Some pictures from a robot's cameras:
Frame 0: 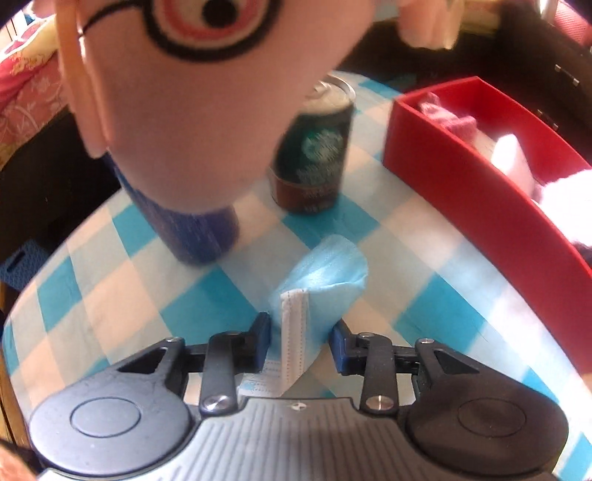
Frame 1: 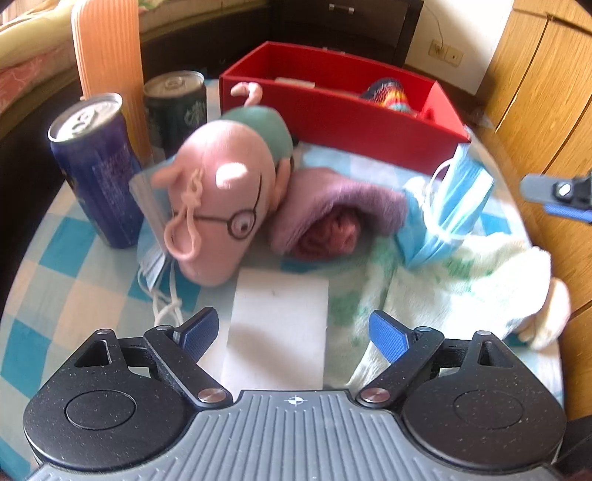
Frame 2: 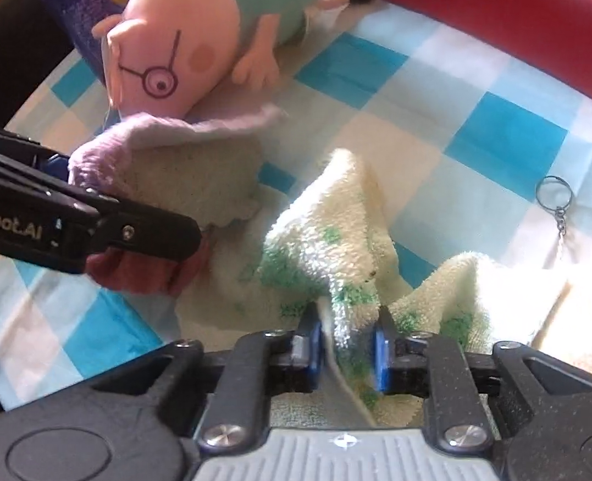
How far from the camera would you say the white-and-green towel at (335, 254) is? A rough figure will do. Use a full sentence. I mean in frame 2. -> The white-and-green towel at (335, 254) has a depth from the camera of 12 centimeters.
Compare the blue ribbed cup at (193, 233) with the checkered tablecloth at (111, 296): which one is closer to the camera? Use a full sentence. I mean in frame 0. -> Between the blue ribbed cup at (193, 233) and the checkered tablecloth at (111, 296), the one that comes first in depth is the blue ribbed cup.
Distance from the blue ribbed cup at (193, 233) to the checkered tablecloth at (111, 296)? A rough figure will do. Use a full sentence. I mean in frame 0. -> The Euclidean distance from the checkered tablecloth at (111, 296) to the blue ribbed cup at (193, 233) measures 10 centimeters.
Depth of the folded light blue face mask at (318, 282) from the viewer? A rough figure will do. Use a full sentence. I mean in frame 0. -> The folded light blue face mask at (318, 282) sits 13 centimeters from the camera.
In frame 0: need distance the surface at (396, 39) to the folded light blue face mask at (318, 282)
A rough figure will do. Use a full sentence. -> The direct distance between the surface at (396, 39) and the folded light blue face mask at (318, 282) works out to 61 centimeters.
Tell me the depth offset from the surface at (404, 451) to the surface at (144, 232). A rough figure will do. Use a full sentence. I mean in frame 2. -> The additional distance from the camera to the surface at (144, 232), beyond the surface at (404, 451), is 9 centimeters.
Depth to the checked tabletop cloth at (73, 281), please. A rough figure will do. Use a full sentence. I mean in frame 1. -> The checked tabletop cloth at (73, 281) sits 17 centimeters from the camera.
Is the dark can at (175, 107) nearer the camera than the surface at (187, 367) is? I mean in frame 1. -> no
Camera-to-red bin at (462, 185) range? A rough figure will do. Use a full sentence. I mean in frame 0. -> Seen from the camera, the red bin at (462, 185) lies at a depth of 17 centimeters.
